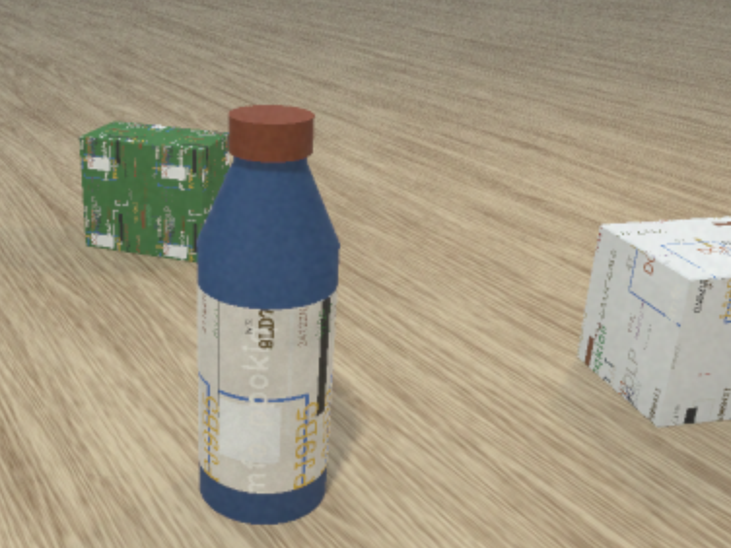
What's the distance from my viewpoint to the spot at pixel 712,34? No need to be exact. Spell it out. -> One thousand seven hundred fifty-six millimetres.
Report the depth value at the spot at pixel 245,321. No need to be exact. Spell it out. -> Three hundred fourteen millimetres.
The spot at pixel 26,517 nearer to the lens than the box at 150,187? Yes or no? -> Yes.
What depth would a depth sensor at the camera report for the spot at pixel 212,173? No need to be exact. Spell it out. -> Five hundred eighty-three millimetres.
